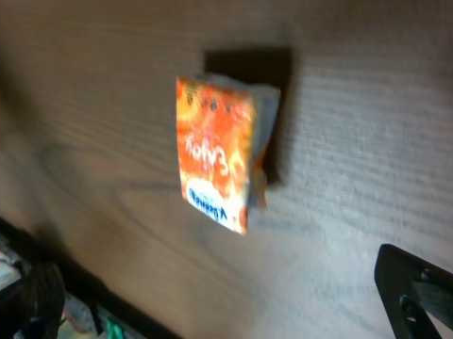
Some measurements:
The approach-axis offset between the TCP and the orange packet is 2.3 in.
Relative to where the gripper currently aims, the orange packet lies 0.3 in right and 1.6 in up.
